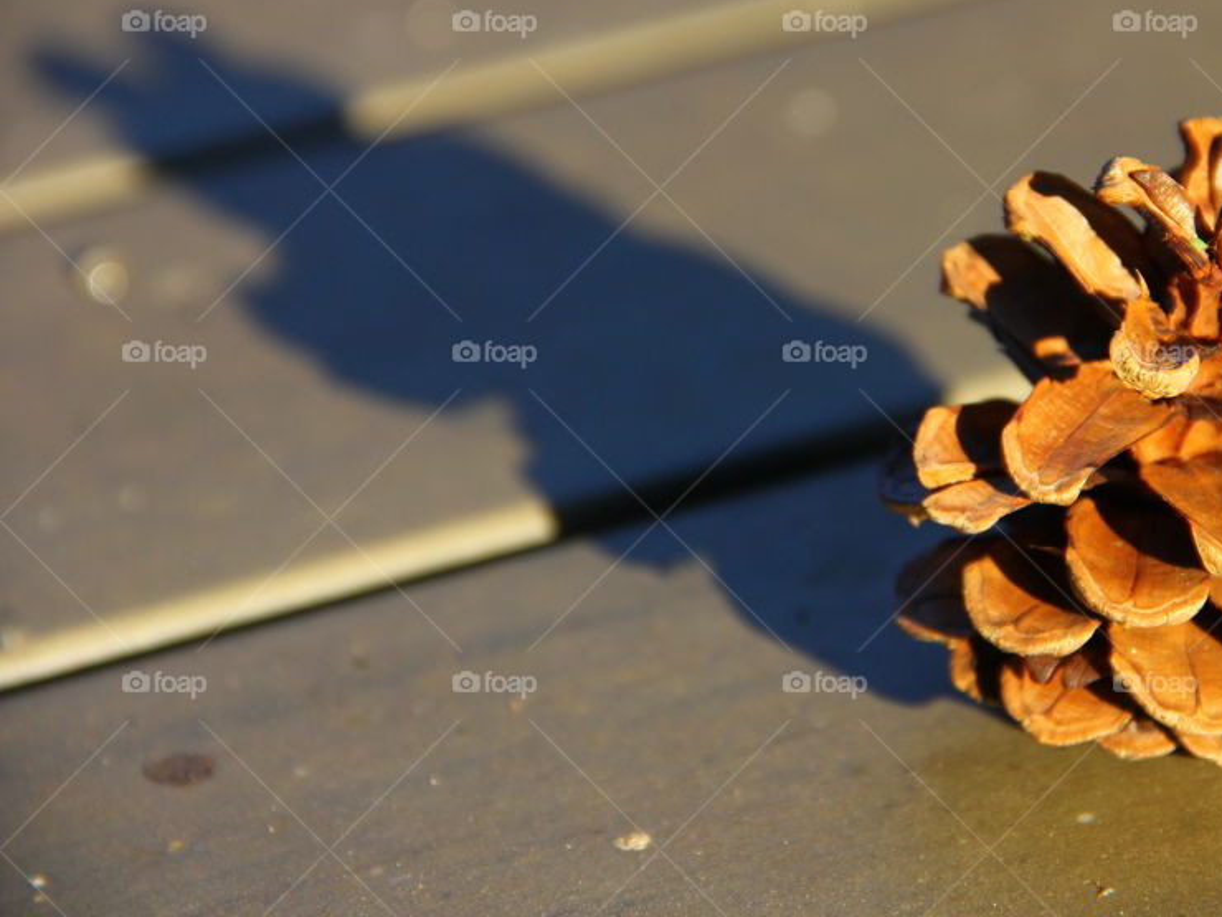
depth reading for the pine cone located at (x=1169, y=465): 273 mm
